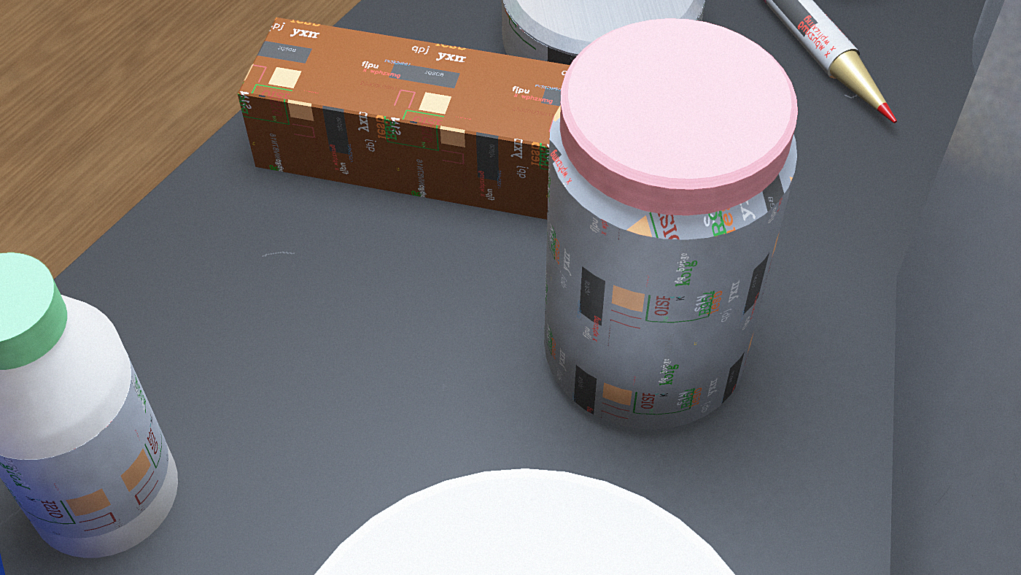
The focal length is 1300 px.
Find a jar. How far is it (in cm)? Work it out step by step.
Pixel: (664, 217)
Edge pixels: (548, 195), (774, 251)
Span in pixels = √((774 - 548)² + (251 - 195)²) = 233 px
Physical span ≈ 6.9 cm
Depth = focal length · physical span / span in pixels = 1300 · 6.9 / 233 = 38.5 cm
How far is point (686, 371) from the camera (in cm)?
41.6
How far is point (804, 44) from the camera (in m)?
0.554
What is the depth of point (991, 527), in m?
0.309
